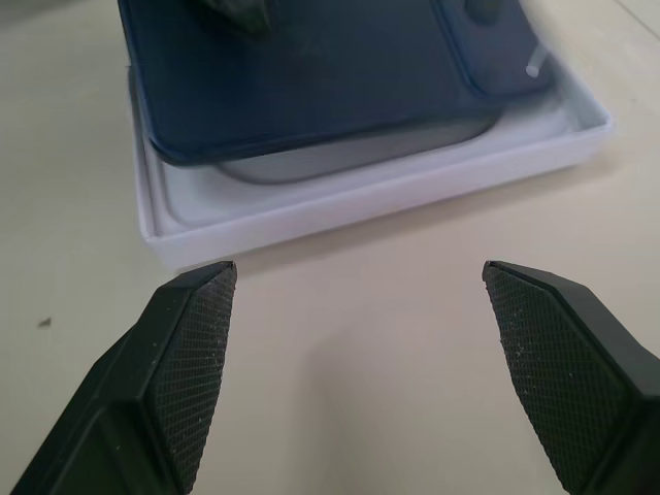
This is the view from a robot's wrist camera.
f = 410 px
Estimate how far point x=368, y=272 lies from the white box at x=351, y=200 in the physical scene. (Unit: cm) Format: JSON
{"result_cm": 2.9}
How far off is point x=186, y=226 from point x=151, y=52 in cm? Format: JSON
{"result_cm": 6.1}
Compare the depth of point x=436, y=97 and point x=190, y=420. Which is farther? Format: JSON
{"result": "point x=436, y=97"}
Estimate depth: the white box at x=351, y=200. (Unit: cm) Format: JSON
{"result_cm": 15.9}
